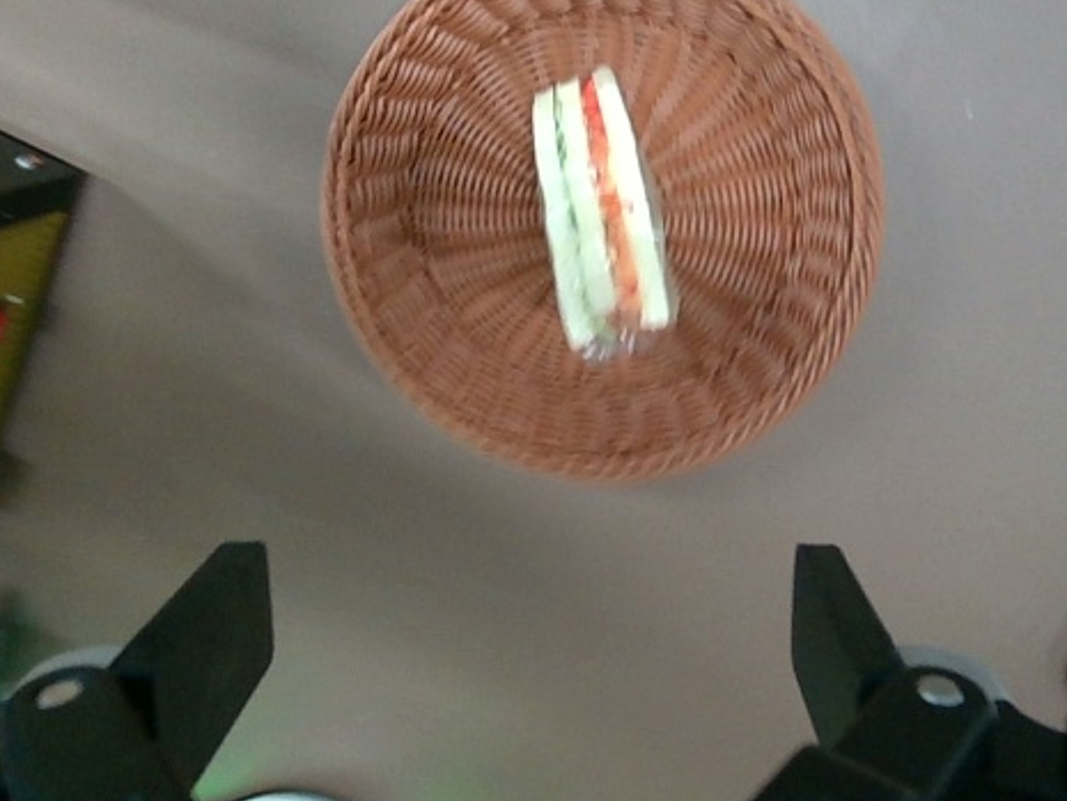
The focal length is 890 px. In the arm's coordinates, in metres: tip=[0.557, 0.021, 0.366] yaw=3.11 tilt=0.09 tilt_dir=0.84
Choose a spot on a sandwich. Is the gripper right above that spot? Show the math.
Sandwich: at (604, 212)
Spot straight below the gripper: (607, 254)
Error right in the image ≈ -0.002 m
Error up in the image ≈ 0.017 m
Image right, in the arm's axes = (cos(yaw), sin(yaw)) = (cos(3.11), sin(3.11)) = (-1.000, 0.032)
Image up, in the arm's axes = (-sin(yaw), cos(yaw)) = (-0.032, -1.000)
Move = error right · image right + error up · image up = -0.002 · (-1.000, 0.032) + 0.017 · (-0.032, -1.000) = (0.001, -0.017) m
Target = tip + move = (0.557, 0.021) + (0.001, -0.017) = (0.558, 0.004) m
Distance to move = √(0.001² + (-0.017)²) = 0.017 m
Lined up (within 0.02 m)? 0.017 < 0.02, so yes
